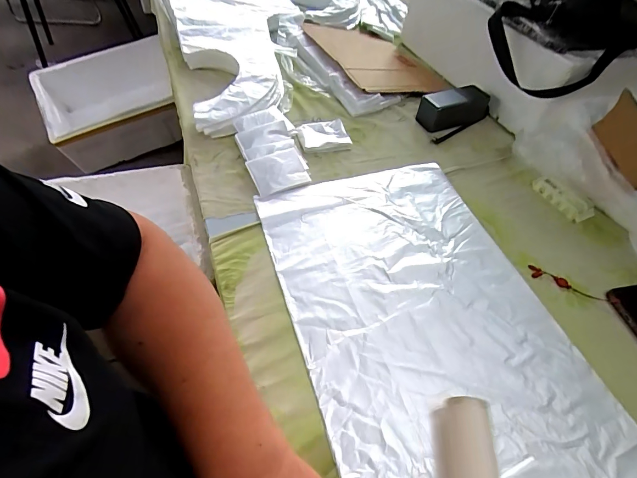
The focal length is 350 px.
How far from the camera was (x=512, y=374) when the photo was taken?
15.18 inches

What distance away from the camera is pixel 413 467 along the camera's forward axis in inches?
12.73

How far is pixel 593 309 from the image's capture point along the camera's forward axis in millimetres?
442

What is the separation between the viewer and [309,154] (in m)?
0.602

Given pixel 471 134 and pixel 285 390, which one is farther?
pixel 471 134

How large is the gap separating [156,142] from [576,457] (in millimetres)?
1480

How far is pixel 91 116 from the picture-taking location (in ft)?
4.894

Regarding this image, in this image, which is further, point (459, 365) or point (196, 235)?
point (196, 235)

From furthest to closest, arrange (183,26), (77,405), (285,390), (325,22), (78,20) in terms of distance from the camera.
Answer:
(78,20) → (325,22) → (183,26) → (285,390) → (77,405)

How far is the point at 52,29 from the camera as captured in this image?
192.7 centimetres

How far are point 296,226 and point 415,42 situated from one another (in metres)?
0.630

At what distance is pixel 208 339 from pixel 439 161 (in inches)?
18.80

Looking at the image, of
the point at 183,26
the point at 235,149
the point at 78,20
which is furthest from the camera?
the point at 78,20

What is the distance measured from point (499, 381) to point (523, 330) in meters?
0.078

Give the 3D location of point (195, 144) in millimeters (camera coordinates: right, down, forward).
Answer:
(-212, -163, 607)

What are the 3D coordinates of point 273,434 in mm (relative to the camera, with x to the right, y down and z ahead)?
(-36, 155, 277)

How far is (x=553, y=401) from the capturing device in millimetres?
369

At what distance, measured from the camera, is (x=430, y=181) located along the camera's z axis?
22.33 inches

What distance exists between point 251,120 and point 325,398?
0.471 m

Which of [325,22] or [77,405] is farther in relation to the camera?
[325,22]

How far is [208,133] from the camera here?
0.610m

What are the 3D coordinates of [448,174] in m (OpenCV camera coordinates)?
(0.216, -0.106, 0.583)

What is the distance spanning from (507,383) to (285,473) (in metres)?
0.254
